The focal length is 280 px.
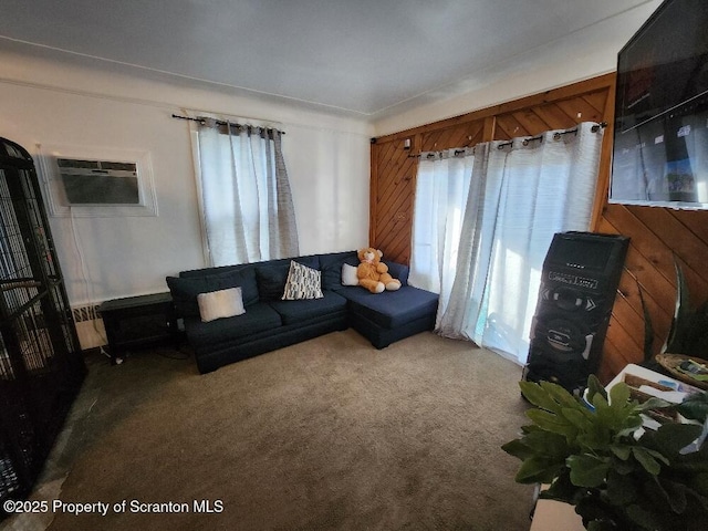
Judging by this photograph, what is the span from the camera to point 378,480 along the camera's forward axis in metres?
1.58

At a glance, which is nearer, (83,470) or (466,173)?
(83,470)

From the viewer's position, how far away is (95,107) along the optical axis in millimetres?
2494

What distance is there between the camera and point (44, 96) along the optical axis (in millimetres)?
2322

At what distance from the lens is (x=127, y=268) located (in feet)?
9.30

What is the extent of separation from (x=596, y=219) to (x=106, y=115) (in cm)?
423

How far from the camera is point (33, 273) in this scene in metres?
2.02

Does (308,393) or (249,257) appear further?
(249,257)

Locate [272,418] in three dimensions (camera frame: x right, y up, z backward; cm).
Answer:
(-58, -110, -201)

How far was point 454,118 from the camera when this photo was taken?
3037mm

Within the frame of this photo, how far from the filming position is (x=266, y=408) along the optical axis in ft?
6.91

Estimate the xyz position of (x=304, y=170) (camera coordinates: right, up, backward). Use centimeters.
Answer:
(-65, 124, -368)

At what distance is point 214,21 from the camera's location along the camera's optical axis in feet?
5.80

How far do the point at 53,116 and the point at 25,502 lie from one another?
110 inches

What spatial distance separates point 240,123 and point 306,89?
855 millimetres

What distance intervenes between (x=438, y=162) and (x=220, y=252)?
274 cm

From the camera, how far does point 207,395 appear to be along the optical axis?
2.23 meters

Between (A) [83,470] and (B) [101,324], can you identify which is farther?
(B) [101,324]

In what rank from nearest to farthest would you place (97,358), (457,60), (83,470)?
(83,470)
(457,60)
(97,358)

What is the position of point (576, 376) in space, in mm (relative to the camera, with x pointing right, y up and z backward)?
(1521, -759, -1910)

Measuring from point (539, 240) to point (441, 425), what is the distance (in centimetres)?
174

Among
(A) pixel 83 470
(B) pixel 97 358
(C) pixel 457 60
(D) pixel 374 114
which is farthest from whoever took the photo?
(D) pixel 374 114

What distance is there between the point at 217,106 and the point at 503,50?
8.92 ft
